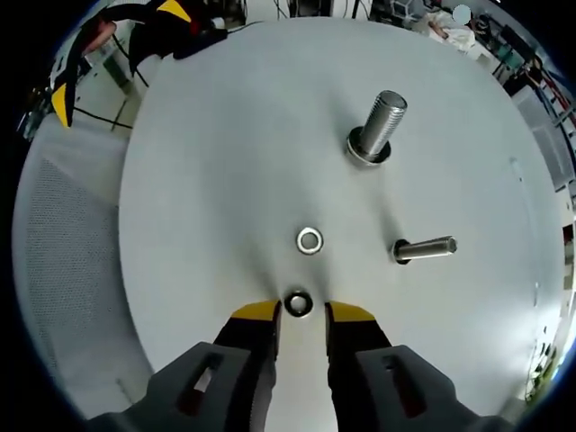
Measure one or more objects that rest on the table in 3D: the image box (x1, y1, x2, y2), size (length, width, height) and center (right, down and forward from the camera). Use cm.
large silver bolt: [392, 236, 457, 265]; [1.8, 1.2, 6.2]; [8.0, 2.0, 9.5] cm
large silver bolt: [347, 90, 408, 166]; [3.3, 2.5, 6.7]; [5.8, -5.4, 11.3] cm

